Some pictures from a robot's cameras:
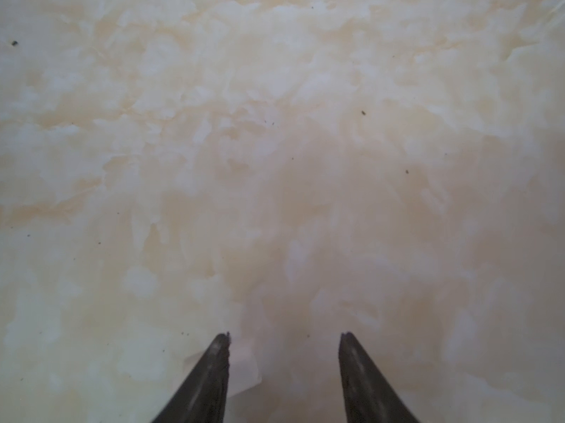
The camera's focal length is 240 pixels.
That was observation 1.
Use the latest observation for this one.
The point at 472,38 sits 6 inches from the camera.
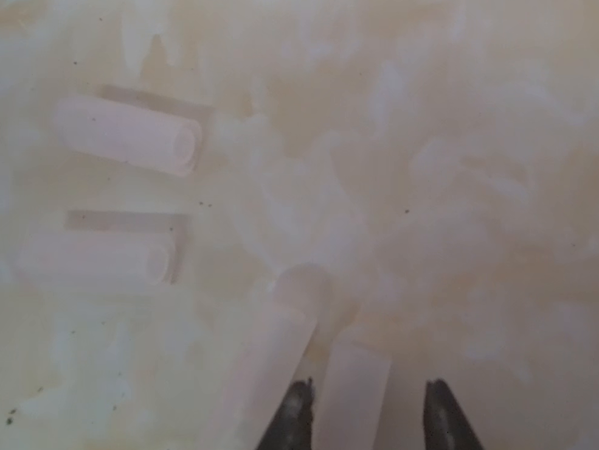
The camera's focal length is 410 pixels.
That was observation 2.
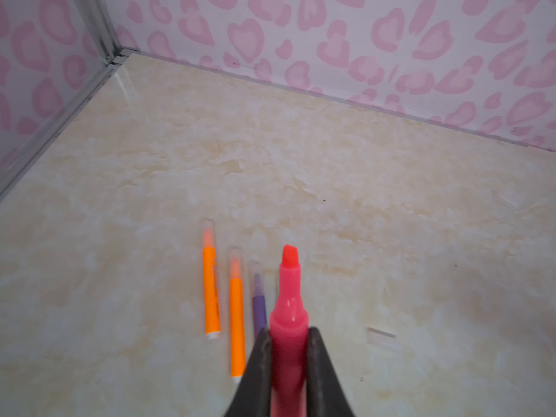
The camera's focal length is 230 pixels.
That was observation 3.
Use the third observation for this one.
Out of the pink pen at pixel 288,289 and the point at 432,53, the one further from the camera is the point at 432,53.
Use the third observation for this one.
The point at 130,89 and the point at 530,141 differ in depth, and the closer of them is the point at 130,89.
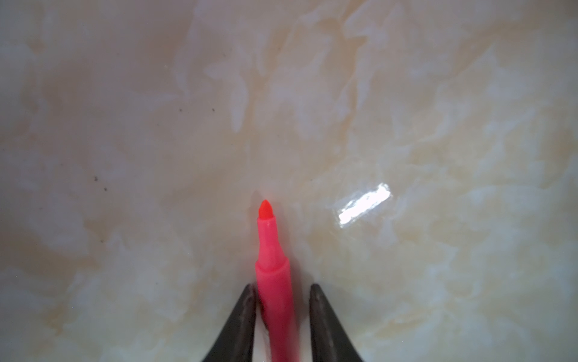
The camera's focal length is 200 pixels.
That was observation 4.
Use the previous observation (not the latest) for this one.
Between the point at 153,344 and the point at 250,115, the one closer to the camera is the point at 153,344.
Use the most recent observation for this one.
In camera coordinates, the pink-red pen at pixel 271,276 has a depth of 3 inches.
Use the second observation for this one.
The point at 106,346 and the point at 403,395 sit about 3 inches from each other.
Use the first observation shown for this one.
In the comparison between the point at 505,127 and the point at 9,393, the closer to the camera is the point at 9,393.
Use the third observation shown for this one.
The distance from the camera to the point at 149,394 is 9 inches.
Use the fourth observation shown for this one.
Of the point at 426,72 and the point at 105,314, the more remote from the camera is the point at 105,314.
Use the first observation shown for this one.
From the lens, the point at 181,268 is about 5 inches away.
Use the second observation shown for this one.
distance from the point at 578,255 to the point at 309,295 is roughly 3 inches
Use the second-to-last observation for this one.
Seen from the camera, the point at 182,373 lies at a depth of 10 inches.
